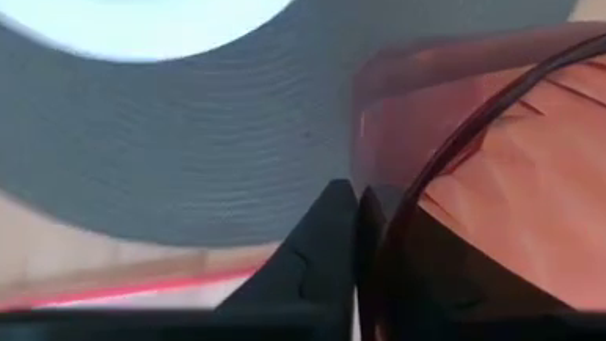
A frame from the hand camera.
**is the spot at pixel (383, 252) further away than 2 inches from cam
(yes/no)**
yes

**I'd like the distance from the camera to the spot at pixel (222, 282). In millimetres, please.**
~272 millimetres

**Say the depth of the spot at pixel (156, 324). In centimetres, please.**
~3.8 centimetres

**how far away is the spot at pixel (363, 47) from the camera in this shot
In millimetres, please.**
~240 millimetres

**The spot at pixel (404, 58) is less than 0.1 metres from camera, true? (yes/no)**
no

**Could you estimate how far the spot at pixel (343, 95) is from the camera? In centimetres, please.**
~24.6 centimetres

